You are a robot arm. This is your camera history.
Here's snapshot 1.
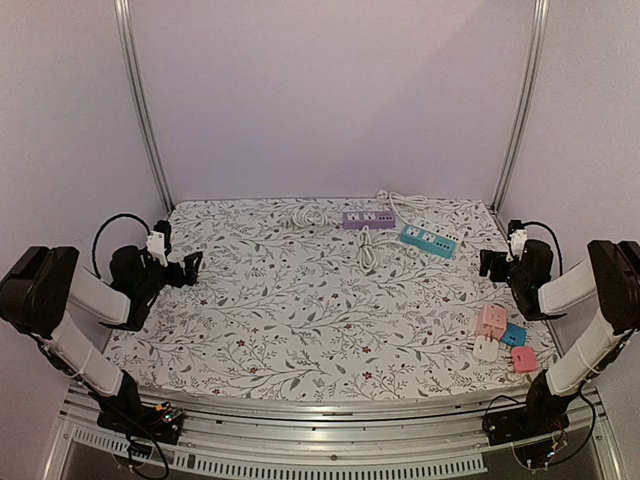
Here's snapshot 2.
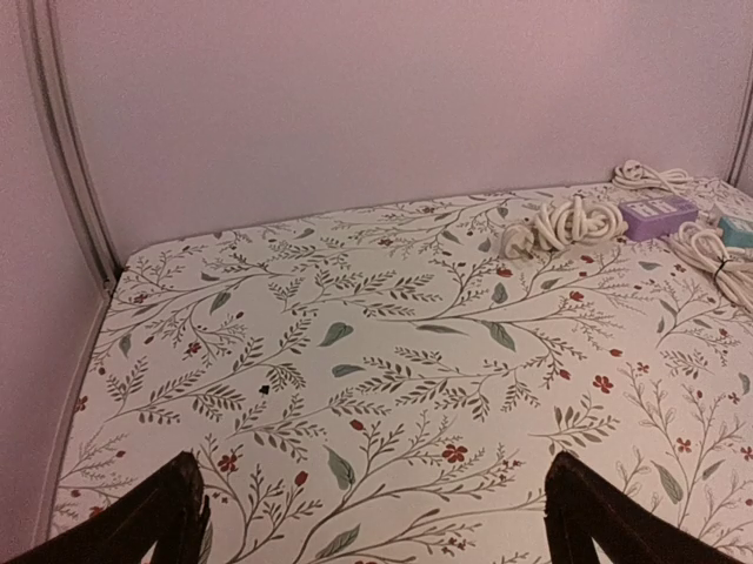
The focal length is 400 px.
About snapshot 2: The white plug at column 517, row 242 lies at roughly 38.1 centimeters from the camera.
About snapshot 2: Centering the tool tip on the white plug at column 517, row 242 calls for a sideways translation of 14.2 centimeters right.
